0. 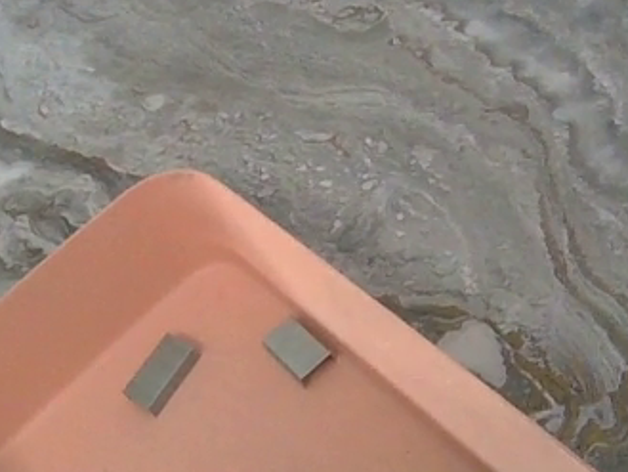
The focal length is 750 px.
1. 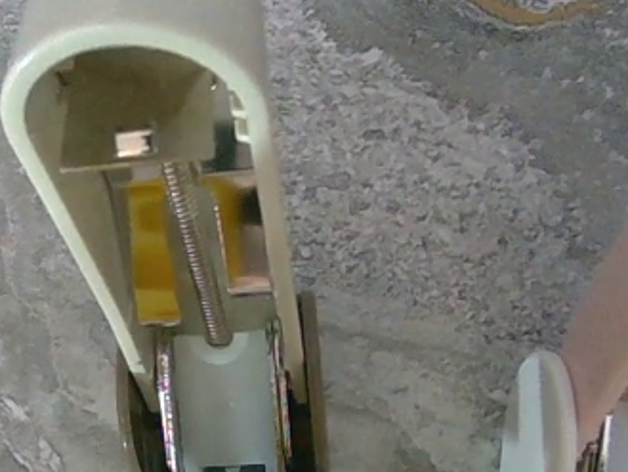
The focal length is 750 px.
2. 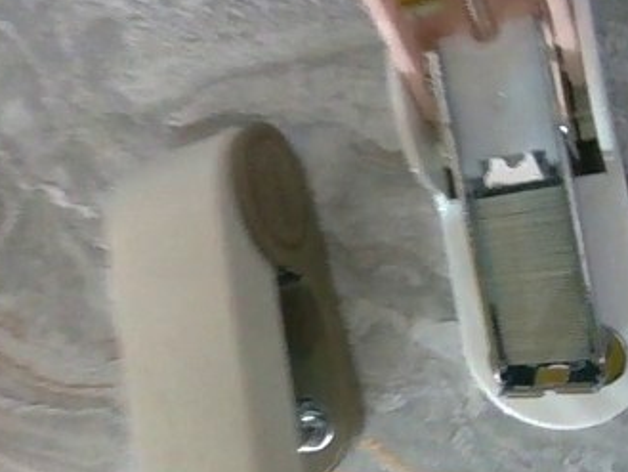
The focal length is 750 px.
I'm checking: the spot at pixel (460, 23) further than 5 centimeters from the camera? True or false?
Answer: true
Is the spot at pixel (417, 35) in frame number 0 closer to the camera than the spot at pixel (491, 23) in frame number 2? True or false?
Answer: false
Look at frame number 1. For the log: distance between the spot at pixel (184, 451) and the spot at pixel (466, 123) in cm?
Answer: 6.8 centimeters
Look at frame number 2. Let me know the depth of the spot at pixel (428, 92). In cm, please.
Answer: 10.8 centimeters
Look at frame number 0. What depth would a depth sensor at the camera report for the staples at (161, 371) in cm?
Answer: 23.3 centimeters
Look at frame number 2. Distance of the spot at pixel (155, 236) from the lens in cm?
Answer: 11.6 centimeters
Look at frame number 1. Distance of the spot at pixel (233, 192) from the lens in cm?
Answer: 7.2 centimeters
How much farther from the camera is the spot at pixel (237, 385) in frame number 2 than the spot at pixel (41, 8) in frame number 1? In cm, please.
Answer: 4.9 centimeters
